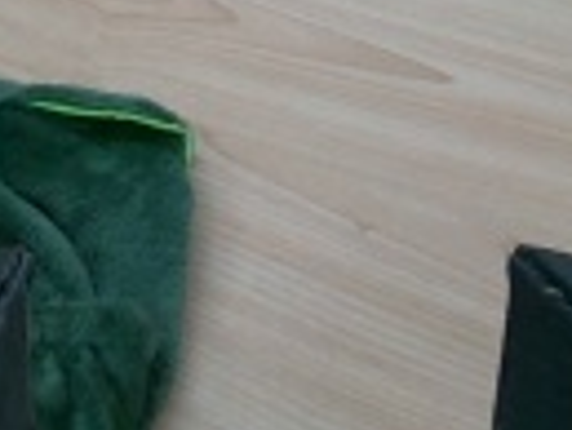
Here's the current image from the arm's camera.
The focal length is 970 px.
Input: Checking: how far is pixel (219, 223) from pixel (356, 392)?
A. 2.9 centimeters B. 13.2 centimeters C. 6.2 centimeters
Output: C. 6.2 centimeters
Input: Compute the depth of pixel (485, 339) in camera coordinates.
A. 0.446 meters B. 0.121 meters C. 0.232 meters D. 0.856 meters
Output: C. 0.232 meters
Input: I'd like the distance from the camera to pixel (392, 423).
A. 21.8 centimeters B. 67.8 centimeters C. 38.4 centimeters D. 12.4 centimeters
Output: A. 21.8 centimeters
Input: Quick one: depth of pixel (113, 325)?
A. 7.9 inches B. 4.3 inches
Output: A. 7.9 inches
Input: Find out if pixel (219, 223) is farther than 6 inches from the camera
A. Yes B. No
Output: A. Yes
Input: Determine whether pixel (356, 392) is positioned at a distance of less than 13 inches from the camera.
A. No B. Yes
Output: B. Yes
